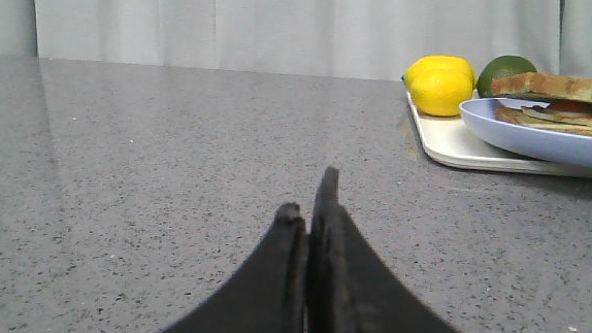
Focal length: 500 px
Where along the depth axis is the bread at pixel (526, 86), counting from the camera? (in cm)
About 45.2 cm
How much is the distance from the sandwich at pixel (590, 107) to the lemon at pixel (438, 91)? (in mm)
About 156 mm
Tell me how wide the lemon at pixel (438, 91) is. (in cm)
About 6.9 cm
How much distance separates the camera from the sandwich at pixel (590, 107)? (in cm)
About 46.8 cm
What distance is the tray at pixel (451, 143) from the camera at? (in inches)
About 20.2 in
